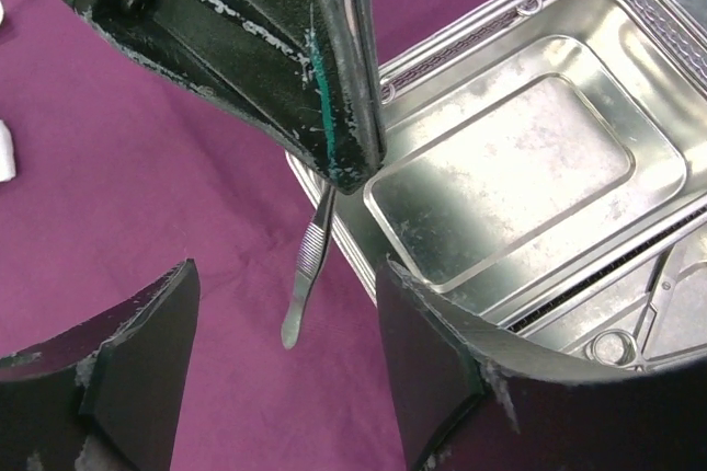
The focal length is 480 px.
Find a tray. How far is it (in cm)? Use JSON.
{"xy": [569, 139], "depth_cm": 33.1}
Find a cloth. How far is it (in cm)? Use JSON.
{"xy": [152, 183], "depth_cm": 36.3}
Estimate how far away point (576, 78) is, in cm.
33.9
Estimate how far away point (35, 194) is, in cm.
37.1
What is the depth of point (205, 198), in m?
0.36
